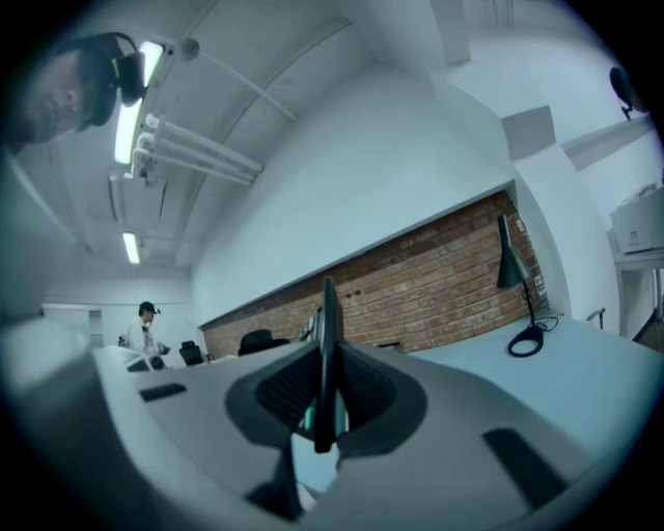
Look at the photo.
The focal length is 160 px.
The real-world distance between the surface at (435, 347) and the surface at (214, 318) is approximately 2880 millimetres.
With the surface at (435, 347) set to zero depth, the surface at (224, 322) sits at 1409 millimetres.
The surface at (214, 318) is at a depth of 2099 millimetres.
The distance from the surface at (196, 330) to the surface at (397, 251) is 4417 millimetres.
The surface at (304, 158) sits 1134 millimetres from the camera.
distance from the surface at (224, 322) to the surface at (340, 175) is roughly 2597 millimetres
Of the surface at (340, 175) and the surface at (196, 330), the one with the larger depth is the surface at (196, 330).
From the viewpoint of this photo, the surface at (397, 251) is 859 millimetres away.
